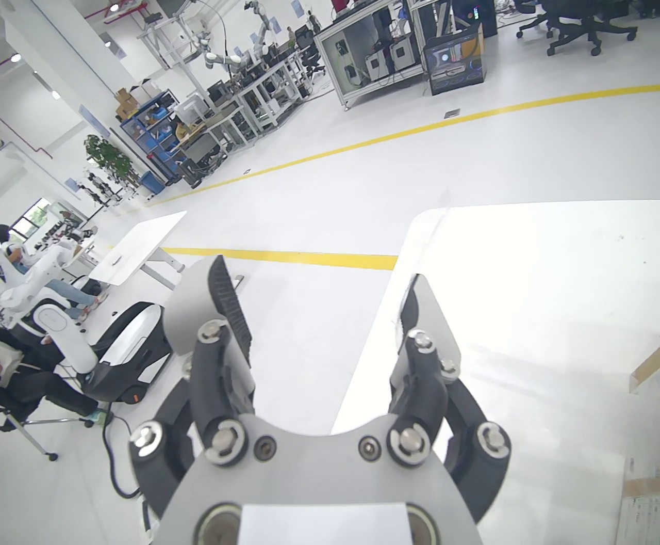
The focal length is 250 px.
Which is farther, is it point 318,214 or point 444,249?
point 318,214

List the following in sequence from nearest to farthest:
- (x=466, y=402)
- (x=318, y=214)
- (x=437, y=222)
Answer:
(x=466, y=402) → (x=437, y=222) → (x=318, y=214)

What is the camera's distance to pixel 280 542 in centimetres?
4.5

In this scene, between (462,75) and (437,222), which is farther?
(462,75)

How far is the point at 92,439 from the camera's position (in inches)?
67.61

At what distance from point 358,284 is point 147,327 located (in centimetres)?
142.7

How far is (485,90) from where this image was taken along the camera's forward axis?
1.87 m

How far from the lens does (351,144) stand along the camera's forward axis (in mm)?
2413

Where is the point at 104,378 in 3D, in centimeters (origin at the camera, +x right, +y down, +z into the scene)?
(-131.0, 63.2, 141.2)

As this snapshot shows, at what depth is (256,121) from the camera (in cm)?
413.3

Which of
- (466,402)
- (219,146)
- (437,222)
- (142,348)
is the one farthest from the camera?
(219,146)

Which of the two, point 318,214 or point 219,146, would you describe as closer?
point 318,214

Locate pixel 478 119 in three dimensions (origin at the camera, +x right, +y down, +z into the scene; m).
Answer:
(1.130, -1.102, 1.687)

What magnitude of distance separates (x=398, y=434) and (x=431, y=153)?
2.04 m

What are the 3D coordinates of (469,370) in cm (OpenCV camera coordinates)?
(21.8, 14.1, 35.0)

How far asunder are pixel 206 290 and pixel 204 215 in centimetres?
362.1

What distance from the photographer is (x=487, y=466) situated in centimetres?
6.5

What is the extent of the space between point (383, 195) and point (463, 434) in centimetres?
178.3

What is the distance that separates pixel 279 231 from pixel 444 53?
207.0 cm

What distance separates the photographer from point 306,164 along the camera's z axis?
264.5 cm

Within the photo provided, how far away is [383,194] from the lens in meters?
1.71

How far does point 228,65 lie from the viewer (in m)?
3.58

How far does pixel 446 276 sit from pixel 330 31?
3.30 m
